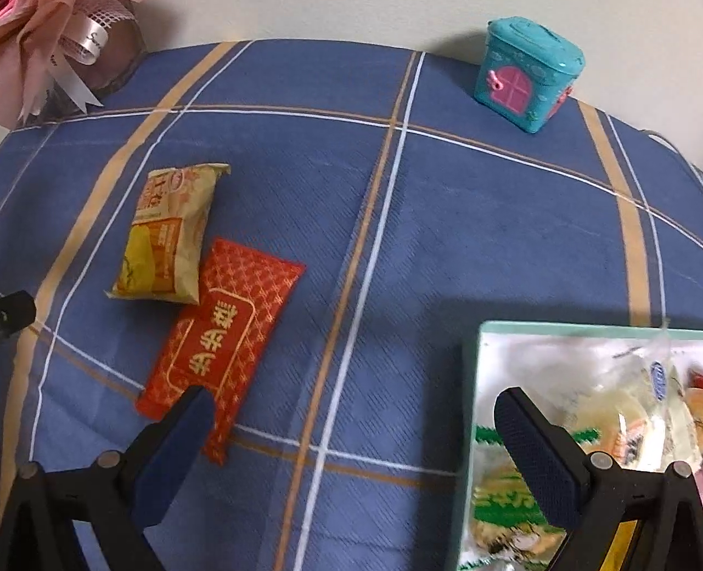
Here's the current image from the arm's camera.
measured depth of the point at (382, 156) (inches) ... 8.8
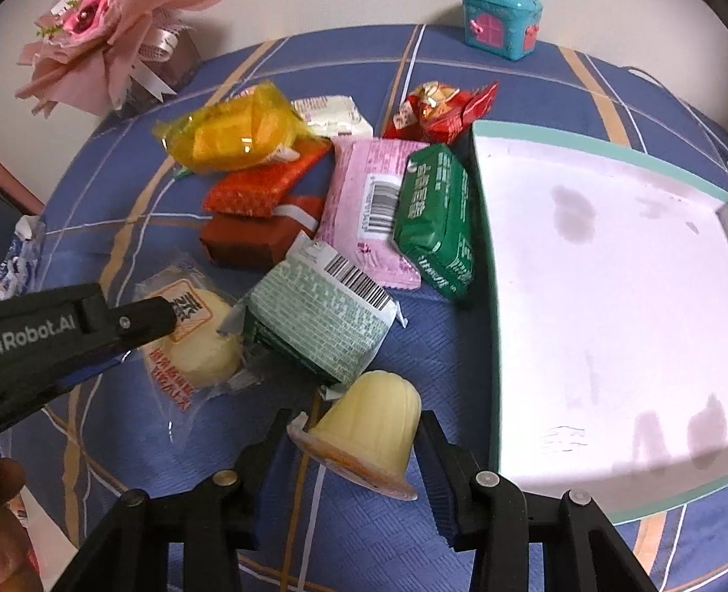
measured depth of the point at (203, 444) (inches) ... 6.1
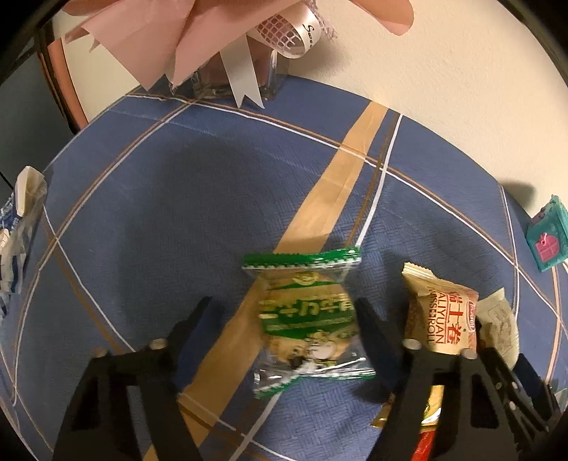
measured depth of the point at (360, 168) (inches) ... 6.6
